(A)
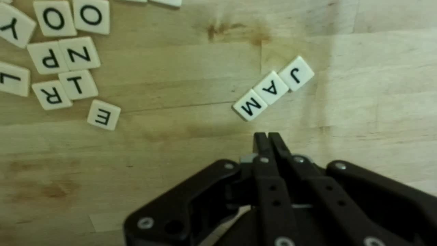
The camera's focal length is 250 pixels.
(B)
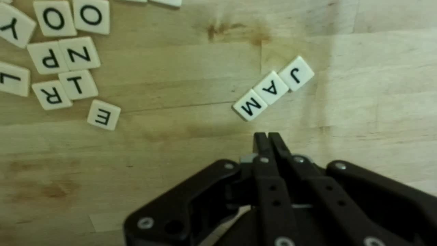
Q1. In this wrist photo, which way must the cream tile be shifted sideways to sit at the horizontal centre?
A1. Right.

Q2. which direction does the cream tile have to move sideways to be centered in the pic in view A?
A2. Right.

